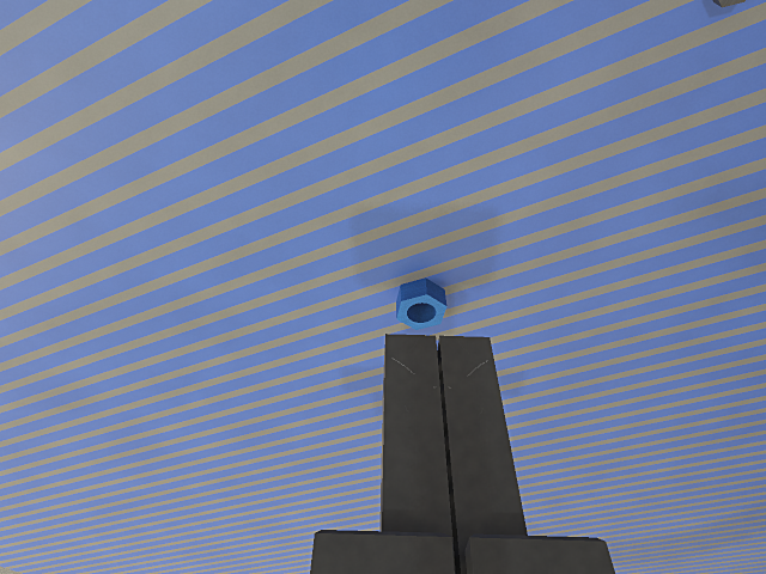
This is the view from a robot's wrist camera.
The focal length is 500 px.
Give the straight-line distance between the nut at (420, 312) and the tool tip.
16.3 centimetres

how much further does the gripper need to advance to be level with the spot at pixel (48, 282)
12.6 centimetres

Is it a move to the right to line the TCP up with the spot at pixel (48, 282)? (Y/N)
N

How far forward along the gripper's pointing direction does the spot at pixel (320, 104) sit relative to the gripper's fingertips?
12.5 centimetres

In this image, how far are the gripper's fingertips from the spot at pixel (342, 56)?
13.3 centimetres

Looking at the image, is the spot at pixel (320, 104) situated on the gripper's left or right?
Left

